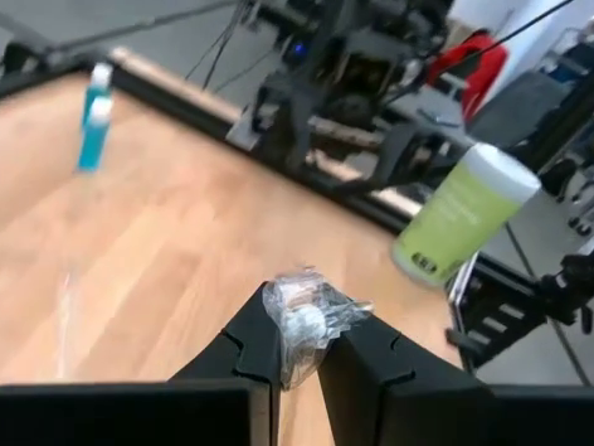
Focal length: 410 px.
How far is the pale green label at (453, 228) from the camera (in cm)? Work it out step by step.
Physical size ≈ 16.1 cm
Edge pixels: (419, 270), (488, 186)
Size in pixels = √((488 - 419)² + (270 - 186)²) = 109 px
Distance = focal length × physical size / size in pixels = 410 × 16.1 / 109 = 60.6 cm
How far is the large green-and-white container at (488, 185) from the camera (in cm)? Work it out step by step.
Physical size ≈ 23.0 cm
Edge pixels: (403, 270), (515, 159)
Size in pixels = √((515 - 403)² + (270 - 159)²) = 158 px
Distance = focal length × physical size / size in pixels = 410 × 23.0 / 158 = 59.7 cm
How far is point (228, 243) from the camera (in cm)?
53.7
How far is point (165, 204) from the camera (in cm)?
54.4
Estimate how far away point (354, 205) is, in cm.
73.8
